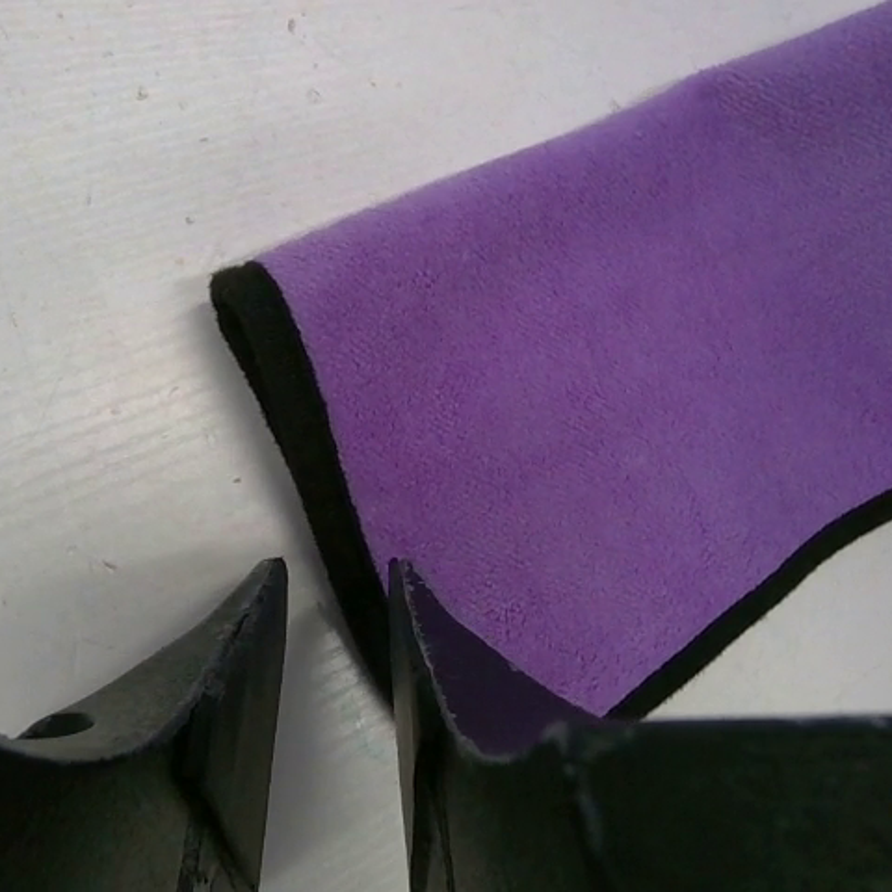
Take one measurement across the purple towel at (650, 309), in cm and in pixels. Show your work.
Real size ~ 14.7 cm
Opposite edges: (577, 132), (772, 604)
Apparent size = sqrt((772 - 577)**2 + (604 - 132)**2) = 511 px
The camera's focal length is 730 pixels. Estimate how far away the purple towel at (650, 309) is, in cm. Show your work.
Depth = focal length * real size / apparent size = 730 * 14.7 / 511 = 21.0 cm
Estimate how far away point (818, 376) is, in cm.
22.2
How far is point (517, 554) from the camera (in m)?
0.181
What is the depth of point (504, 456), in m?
0.182
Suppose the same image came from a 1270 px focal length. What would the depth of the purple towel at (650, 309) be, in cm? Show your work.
Depth = focal length * real size / apparent size = 1270 * 14.7 / 511 = 36.5 cm
